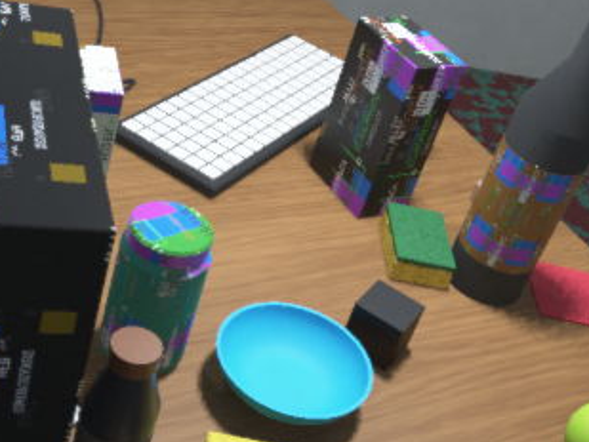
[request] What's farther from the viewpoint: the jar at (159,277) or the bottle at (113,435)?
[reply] the jar
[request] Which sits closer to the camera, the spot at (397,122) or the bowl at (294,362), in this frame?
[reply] the bowl at (294,362)
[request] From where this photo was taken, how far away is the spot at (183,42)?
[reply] 1.234 metres
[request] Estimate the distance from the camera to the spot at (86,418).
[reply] 0.614 metres
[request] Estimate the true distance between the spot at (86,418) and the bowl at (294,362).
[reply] 0.257 metres
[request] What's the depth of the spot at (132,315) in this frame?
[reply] 0.751 metres
